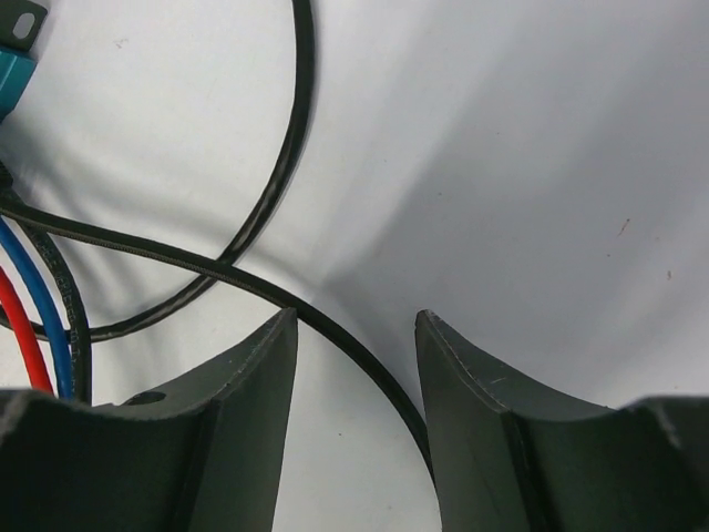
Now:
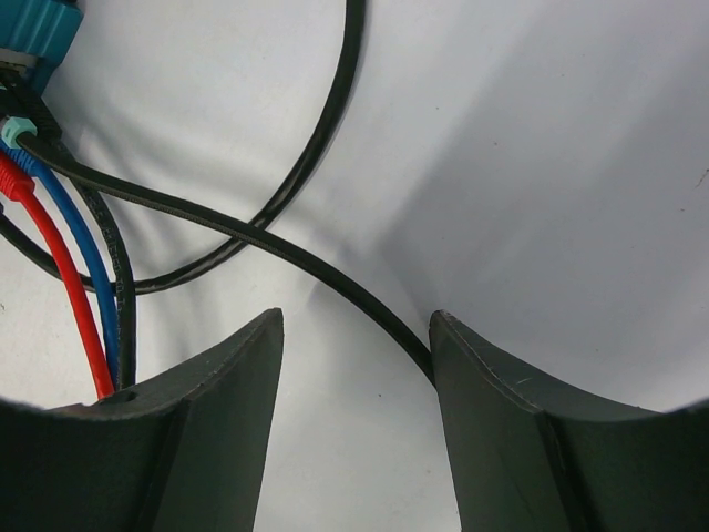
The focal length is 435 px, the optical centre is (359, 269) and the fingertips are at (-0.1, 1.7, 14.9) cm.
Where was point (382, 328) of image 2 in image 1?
[350, 358]
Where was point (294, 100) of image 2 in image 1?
[249, 148]
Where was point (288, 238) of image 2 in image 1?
[256, 274]
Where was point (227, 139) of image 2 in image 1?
[185, 184]
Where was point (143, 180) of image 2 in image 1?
[98, 222]
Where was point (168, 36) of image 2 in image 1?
[124, 85]
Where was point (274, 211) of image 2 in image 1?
[238, 249]
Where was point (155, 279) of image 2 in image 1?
[112, 326]
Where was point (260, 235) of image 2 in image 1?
[228, 271]
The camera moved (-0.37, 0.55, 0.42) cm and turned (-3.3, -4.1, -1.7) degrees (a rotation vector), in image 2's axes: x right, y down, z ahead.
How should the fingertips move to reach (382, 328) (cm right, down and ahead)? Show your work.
In image 1: (350, 358)
Lens distortion: small
Corrected for the turn = (350, 358) rotated by (3.3, 4.1, 1.7) degrees = (379, 332)
Parallax in y = 332 - 328 = 4 px, too small to triangulate
Depth ≈ 16.1 cm
Right of the camera = (x - centre x) * depth / focal length = (382 - 359) * 16.1 / 435 = 0.9 cm
Down from the camera = (y - centre y) * depth / focal length = (328 - 269) * 16.1 / 435 = 2.2 cm
From the fingertips = (right, down, depth) - fingertips = (0.9, 2.2, 16.1) - (-0.1, 1.7, 14.9) = (1.0, 0.5, 1.2) cm
Between the fingers? maybe
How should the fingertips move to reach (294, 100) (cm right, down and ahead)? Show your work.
In image 1: (249, 148)
Lens distortion: small
Corrected for the turn = (249, 148) rotated by (3.3, 4.1, 1.7) degrees = (284, 120)
Parallax in y = 120 - 100 = 20 px
Pixels from centre = 120 - 269 = -149 px
Depth = (focal length * move down - pixels from centre * move ahead) / parallax = (435 * 0.55 - (-149) * 0.42) / 20 = (239.25 - (-62.58)) / 20 = 301.83 / 20 = 15.1 cm
Right of the camera = (x - centre x) * depth / focal length = (294 - 359) * 15.1 / 435 = -2.3 cm
Down from the camera = (y - centre y) * depth / focal length = (100 - 269) * 15.1 / 435 = -5.9 cm
From the fingertips = (right, down, depth) - fingertips = (-2.3, -5.9, 15.1) - (-0.1, 1.7, 14.9) = (-2.2, -7.6, 0.2) cm
Between the fingers? no
